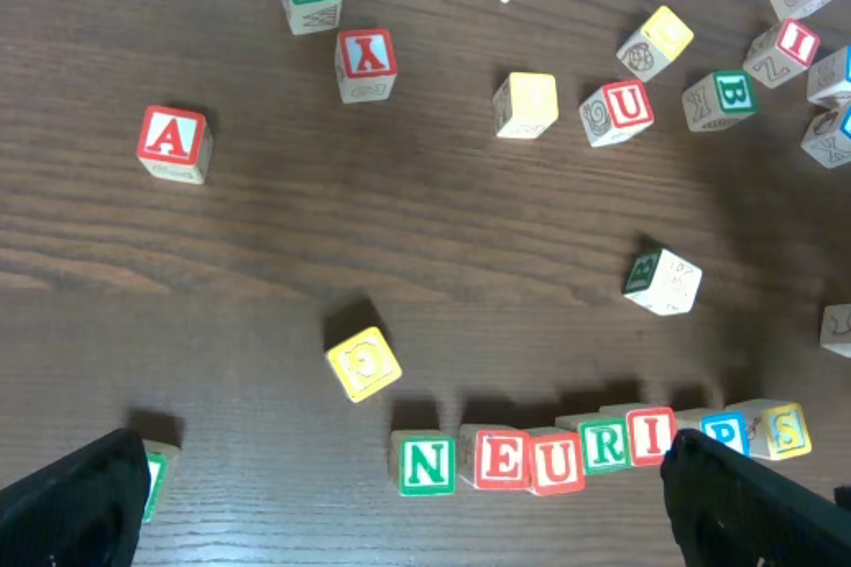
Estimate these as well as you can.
Question: How far is the yellow block at (666,30) laterally from where the fingertips are? Round it.
Answer: 7 inches right

Question: am i left of the yellow-sided cube at (362,360)
Answer: no

Question: Measured only along the gripper's pointing direction, how far away from the fingertips is the yellow block at (666,30)? Round it.
Answer: 12 inches

Question: 3.7 inches forward along the gripper axis — would that still leave it short of the yellow-sided cube at (362,360)?
Answer: yes

